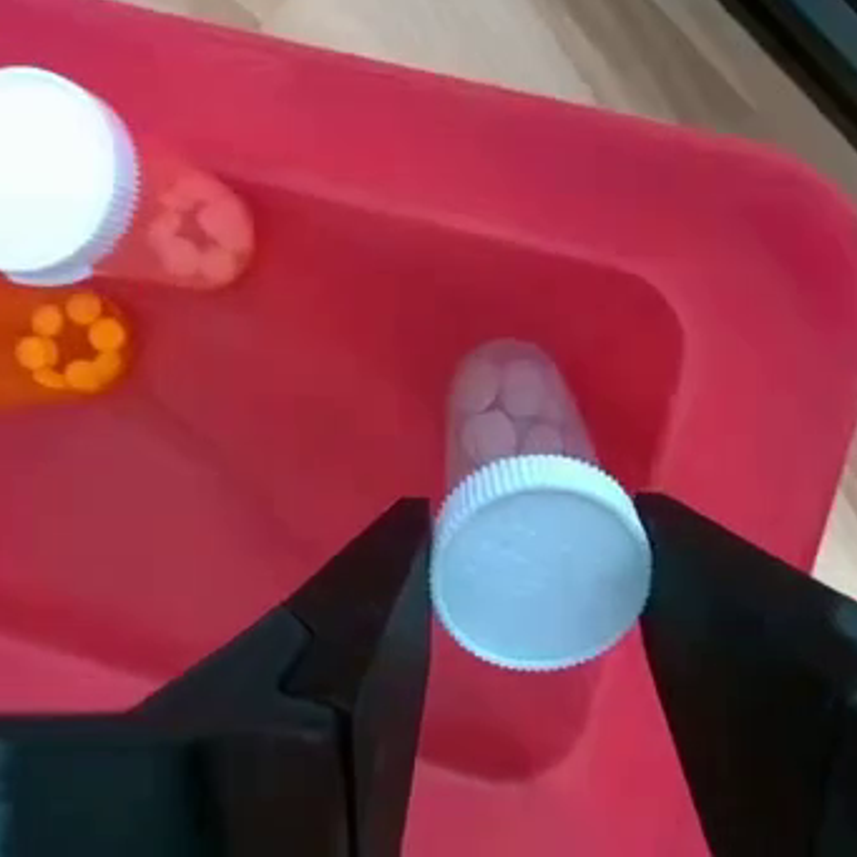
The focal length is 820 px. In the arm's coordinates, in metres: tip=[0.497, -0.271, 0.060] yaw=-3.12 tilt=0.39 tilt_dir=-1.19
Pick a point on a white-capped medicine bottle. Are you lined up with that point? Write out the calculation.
White-capped medicine bottle: at (534, 536)
Spot straight below the gripper: (550, 541)
Gap right in the image ≈ -0.001 m
Gap up in the image ≈ 0.003 m
Image right, in the arm's axes = (cos(yaw), sin(yaw)) = (cos(-3.12), sin(-3.12)) = (-1.000, -0.022)
Image up, in the arm's axes = (-sin(yaw), cos(yaw)) = (0.022, -1.000)
Move = gap right × image right + gap up × image up = -0.001 × (-1.000, -0.022) + 0.003 × (0.022, -1.000) = (0.001, -0.003) m
Goal = tip + move = (0.497, -0.271) + (0.001, -0.003) = (0.498, -0.274) m
Length of the move = √(0.001² + (-0.003)²) = 0.003 m
Lined up (within 0.02 m)? 0.003 < 0.02, so yes
